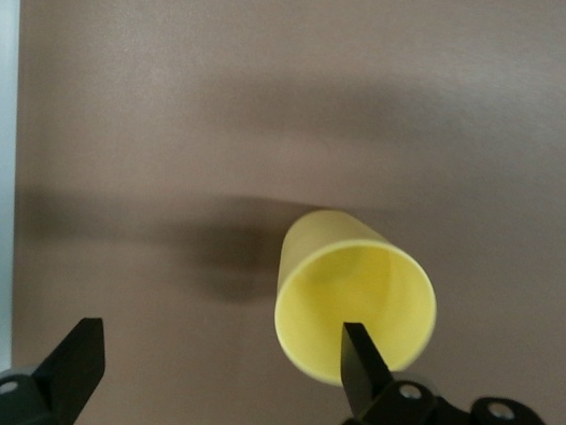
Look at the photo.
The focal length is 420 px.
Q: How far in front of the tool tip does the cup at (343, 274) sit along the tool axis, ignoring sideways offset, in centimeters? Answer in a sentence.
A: Counting only the direction the gripper points, the cup at (343, 274) is ahead of the jaw tips by 10.5 cm.
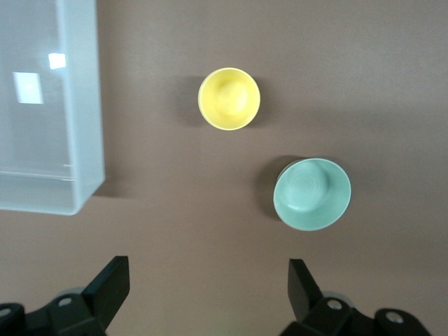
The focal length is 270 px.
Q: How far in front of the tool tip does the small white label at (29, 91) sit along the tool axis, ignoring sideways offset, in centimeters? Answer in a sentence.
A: Counting only the direction the gripper points, the small white label at (29, 91) is ahead of the jaw tips by 26.8 cm.
